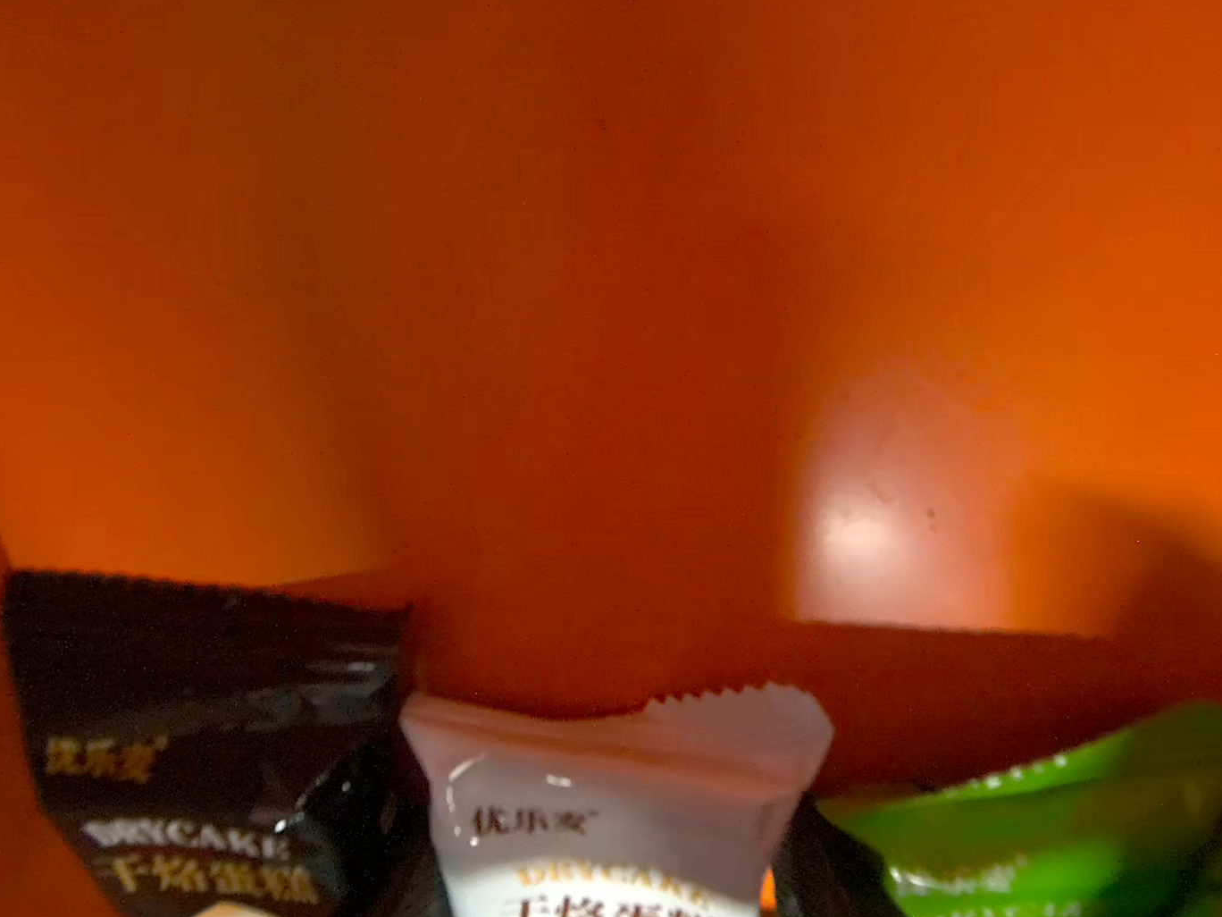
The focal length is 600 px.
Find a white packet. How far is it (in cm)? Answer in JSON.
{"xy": [605, 828], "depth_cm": 7.6}
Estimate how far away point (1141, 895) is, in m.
0.078
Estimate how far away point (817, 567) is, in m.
0.075
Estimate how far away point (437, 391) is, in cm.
6.6
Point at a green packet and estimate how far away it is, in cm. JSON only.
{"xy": [1040, 861], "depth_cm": 7.5}
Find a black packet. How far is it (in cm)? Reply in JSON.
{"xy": [205, 704], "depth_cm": 7.2}
